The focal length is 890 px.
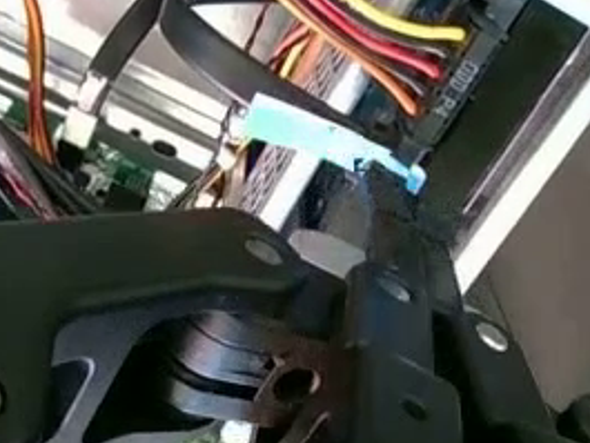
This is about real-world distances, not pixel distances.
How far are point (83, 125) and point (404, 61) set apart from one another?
13.2cm

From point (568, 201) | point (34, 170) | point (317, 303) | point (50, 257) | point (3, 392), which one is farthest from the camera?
point (568, 201)

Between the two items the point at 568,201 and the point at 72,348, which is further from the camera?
the point at 568,201

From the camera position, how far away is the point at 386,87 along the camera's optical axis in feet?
0.545

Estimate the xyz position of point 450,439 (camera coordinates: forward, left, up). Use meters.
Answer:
(0.090, -0.016, -0.023)

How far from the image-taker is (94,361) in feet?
0.317

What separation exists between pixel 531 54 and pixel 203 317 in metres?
0.086

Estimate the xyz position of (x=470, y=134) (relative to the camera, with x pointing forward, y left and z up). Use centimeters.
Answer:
(16.9, -3.3, 1.6)

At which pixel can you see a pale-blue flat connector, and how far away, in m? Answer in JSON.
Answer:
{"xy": [323, 132], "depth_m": 0.160}

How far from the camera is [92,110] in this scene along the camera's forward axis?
0.259 m

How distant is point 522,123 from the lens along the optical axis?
0.168 metres

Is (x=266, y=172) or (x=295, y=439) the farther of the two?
(x=266, y=172)

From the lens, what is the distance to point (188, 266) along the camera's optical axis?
0.105 m

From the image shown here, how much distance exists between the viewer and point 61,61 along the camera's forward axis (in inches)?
12.35

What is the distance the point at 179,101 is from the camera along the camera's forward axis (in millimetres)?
323

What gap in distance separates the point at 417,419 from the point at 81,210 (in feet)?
0.611

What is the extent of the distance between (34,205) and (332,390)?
186 mm

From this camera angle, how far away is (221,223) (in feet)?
0.388
